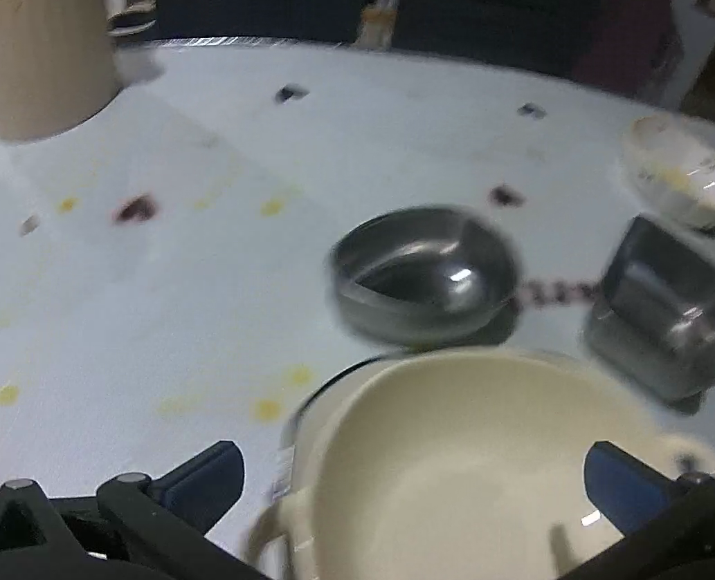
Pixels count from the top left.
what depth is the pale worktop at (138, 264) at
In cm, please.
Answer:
Somewhere near 31.3 centimetres.
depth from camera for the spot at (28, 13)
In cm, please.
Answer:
Around 29.4 centimetres.
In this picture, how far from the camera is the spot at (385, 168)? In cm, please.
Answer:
Roughly 40.4 centimetres from the viewpoint.
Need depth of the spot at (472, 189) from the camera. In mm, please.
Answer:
About 405 millimetres.
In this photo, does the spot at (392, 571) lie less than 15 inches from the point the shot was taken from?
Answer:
Yes
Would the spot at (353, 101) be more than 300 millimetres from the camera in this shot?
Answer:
Yes
